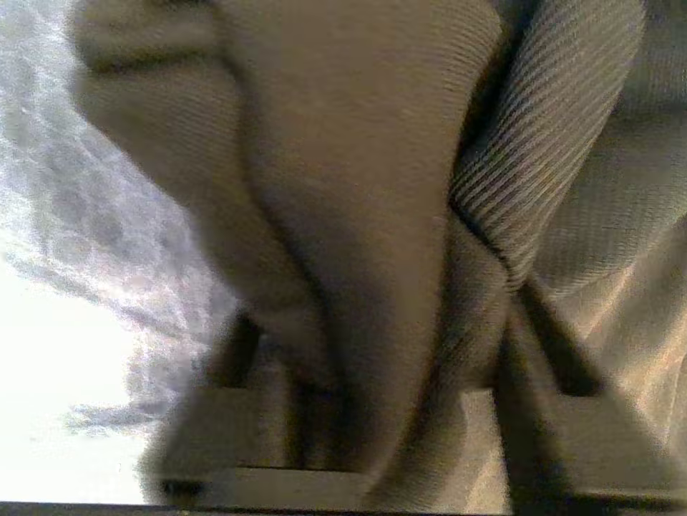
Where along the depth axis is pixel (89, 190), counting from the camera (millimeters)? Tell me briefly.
Pixel (89, 190) has a depth from the camera of 92 mm.
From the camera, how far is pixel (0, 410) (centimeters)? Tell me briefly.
Pixel (0, 410) has a depth from the camera of 9.7 cm.
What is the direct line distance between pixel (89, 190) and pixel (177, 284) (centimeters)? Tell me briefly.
Pixel (177, 284) lies at a distance from pixel (89, 190) of about 2.5 cm.
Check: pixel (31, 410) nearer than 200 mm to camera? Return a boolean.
true
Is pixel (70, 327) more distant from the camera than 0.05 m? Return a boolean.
true
